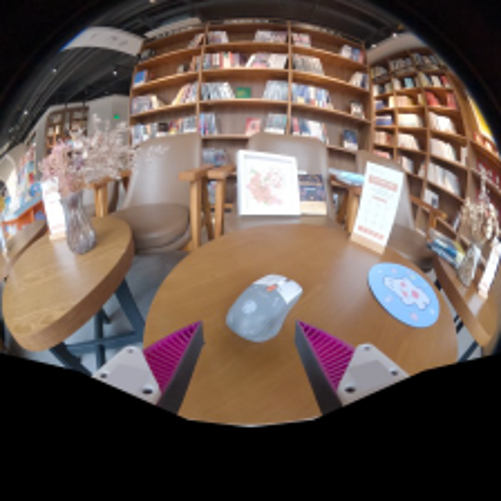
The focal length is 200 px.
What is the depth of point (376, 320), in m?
0.245
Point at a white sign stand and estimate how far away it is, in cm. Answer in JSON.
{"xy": [381, 188], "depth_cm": 38.4}
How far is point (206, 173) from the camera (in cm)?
74.0
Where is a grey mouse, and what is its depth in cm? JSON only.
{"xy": [260, 312], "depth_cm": 23.1}
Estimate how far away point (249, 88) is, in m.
1.495
